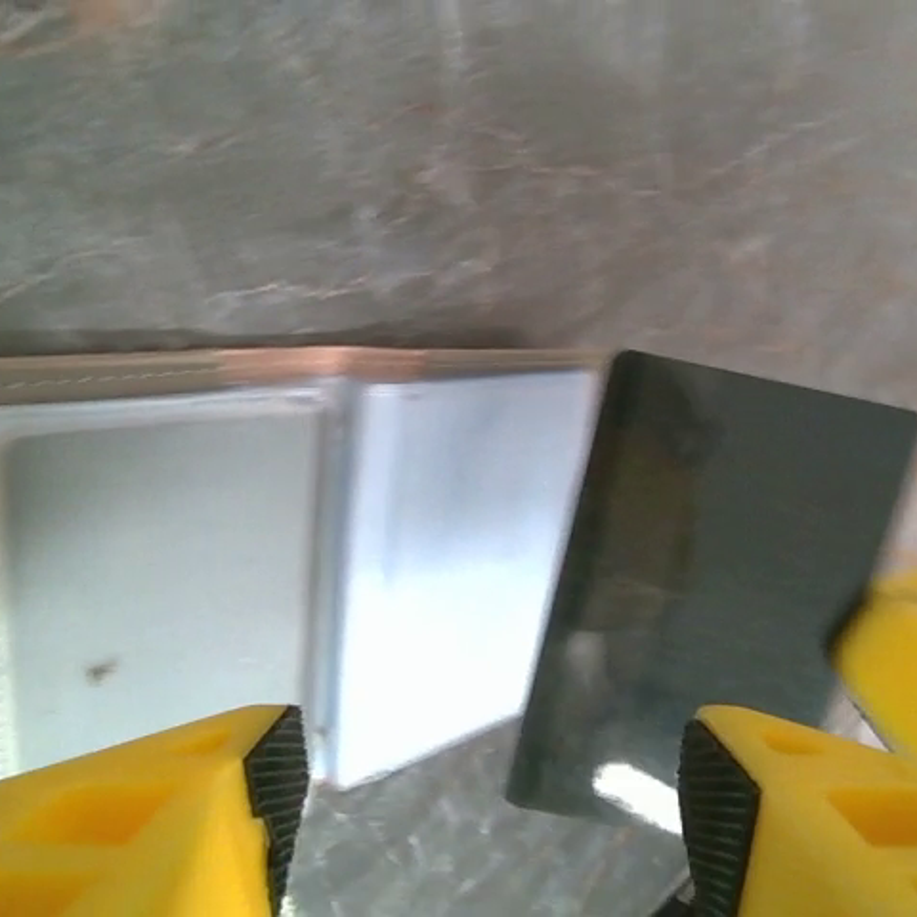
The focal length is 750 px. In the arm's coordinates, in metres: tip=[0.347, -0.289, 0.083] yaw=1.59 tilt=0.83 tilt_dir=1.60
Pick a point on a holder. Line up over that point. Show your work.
Holder: pixel (167, 574)
Spot straight below the gripper: (238, 562)
Error right in the image ≈ -0.013 m
Error up in the image ≈ 0.003 m
Image right, in the arm's axes = (cos(yaw), sin(yaw)) = (cos(1.59), sin(1.59)) = (-0.019, 1.000)
Image up, in the arm's axes = (-sin(yaw), cos(yaw)) = (-1.000, -0.019)
Move = error right × image right + error up × image up = -0.013 × (-0.019, 1.000) + 0.003 × (-1.000, -0.019) = (-0.003, -0.013) m
New position = tip + move = (0.347, -0.289) + (-0.003, -0.013) = (0.344, -0.302) m
Length of the move = √((-0.003)² + (-0.013)²) = 0.013 m
Already lined up (within 0.02 m)? 0.013 < 0.02, so yes
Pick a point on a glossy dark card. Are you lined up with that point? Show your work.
Glossy dark card: pixel (723, 574)
Spot straight below the gripper: (238, 562)
Error right in the image ≈ 0.053 m
Error up in the image ≈ 0.000 m
Image right, in the arm's axes = (cos(yaw), sin(yaw)) = (cos(1.59), sin(1.59)) = (-0.019, 1.000)
Image up, in the arm's axes = (-sin(yaw), cos(yaw)) = (-1.000, -0.019)
Move = error right × image right + error up × image up = 0.053 × (-0.019, 1.000) + 0.000 × (-1.000, -0.019) = (-0.001, 0.053) m
New position = tip + move = (0.347, -0.289) + (-0.001, 0.053) = (0.346, -0.236) m
Length of the move = √((-0.001)² + 0.053²) = 0.053 m
Lined up (within 0.02 m)? 0.053 ≥ 0.02, so no
